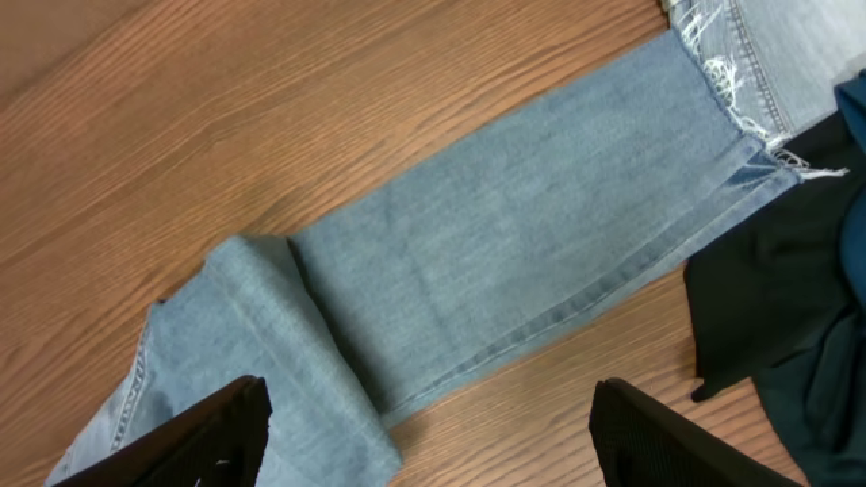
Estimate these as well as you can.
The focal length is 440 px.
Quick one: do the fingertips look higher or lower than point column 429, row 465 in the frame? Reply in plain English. The fingertips are higher in the frame.
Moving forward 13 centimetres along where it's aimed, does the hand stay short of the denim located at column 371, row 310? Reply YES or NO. YES
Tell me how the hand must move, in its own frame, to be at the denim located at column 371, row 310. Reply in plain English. Move 5.4 centimetres left, 15.2 centimetres down and 26.6 centimetres forward.
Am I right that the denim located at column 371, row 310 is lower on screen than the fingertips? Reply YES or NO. NO.
